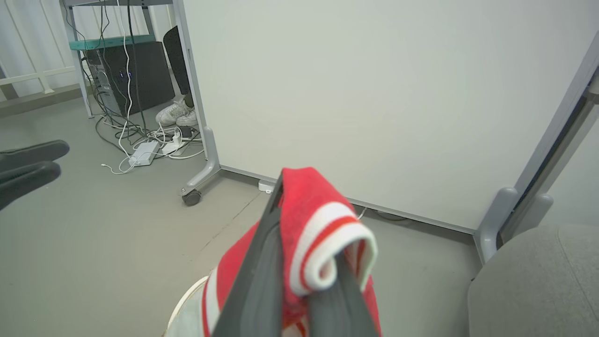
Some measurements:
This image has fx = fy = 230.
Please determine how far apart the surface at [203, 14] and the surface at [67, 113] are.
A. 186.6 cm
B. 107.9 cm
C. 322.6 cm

A

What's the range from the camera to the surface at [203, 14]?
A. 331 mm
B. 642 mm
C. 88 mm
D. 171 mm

B

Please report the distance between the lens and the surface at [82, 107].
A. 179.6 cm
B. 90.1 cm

A

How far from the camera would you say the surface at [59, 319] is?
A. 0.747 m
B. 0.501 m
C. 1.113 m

B

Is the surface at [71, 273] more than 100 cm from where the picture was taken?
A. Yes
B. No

B

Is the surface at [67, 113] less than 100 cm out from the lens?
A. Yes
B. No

B

